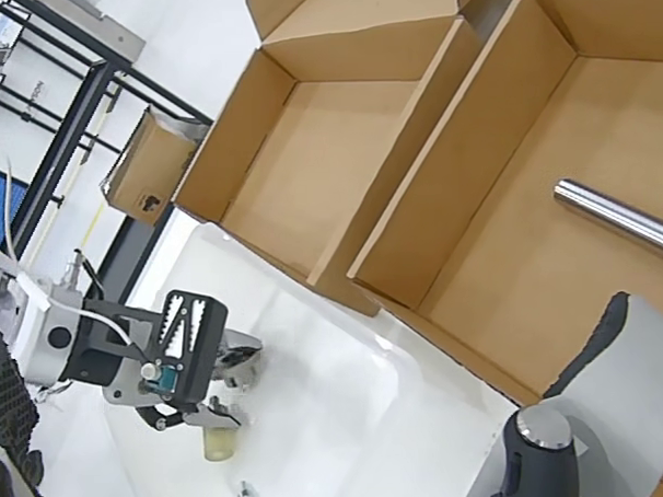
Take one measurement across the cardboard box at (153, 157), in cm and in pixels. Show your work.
Actual span ≈ 28.8 cm
Edges: (126, 212), (173, 119)
Span in the image = sqrt((173 - 126)^2 + (212 - 119)^2) = 104 px
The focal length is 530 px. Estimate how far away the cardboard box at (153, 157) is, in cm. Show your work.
Depth = focal length * actual span / span in the image = 530 * 28.8 / 104 = 146.8 cm
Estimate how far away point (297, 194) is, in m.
0.54
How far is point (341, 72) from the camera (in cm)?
53.7
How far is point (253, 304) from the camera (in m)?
0.53
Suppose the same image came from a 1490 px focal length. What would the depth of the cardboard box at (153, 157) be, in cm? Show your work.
Depth = focal length * actual span / span in the image = 1490 * 28.8 / 104 = 412.6 cm
